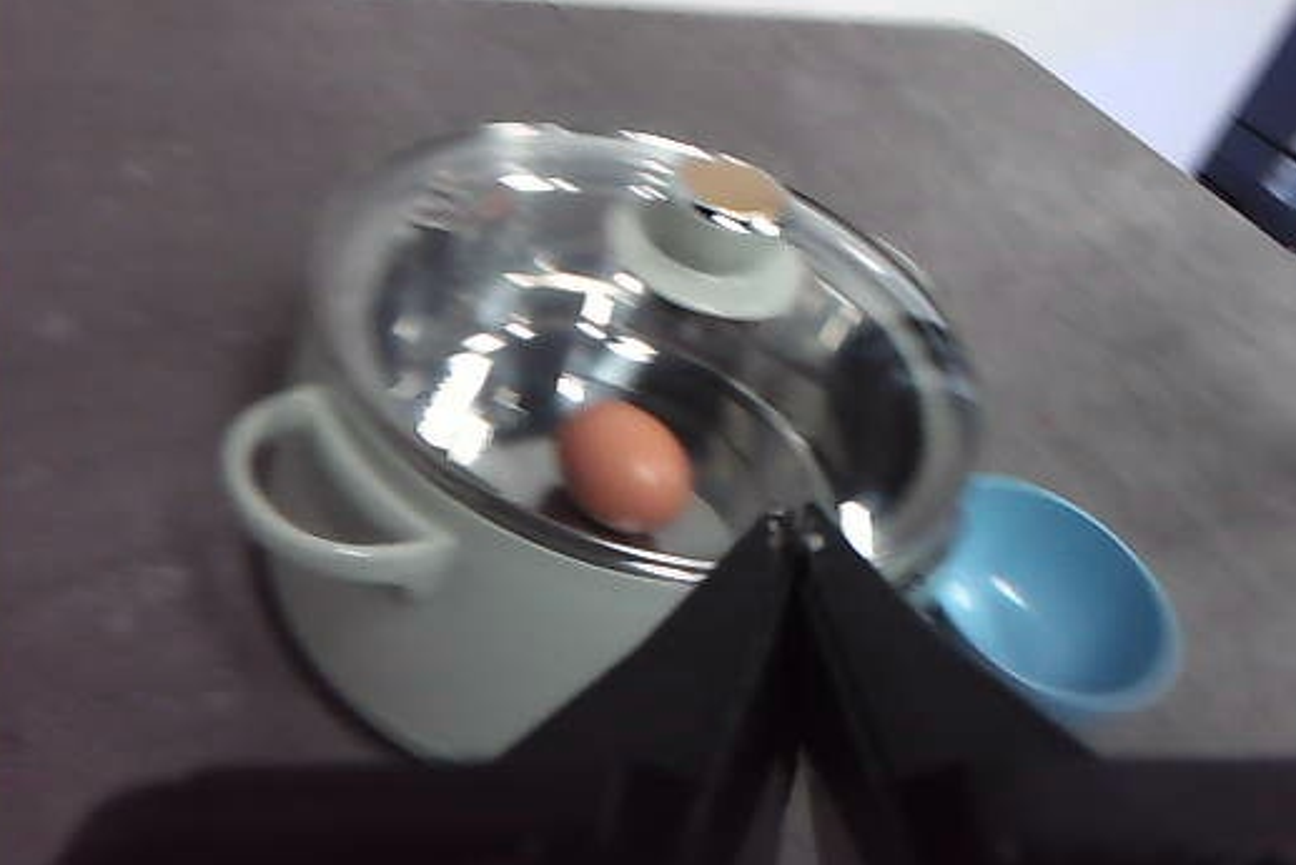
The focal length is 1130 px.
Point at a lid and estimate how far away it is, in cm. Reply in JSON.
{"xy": [520, 274], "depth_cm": 45.7}
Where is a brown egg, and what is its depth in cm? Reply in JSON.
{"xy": [627, 467], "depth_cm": 41.1}
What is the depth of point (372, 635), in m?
0.34
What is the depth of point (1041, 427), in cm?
67.3
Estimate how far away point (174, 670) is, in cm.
38.4
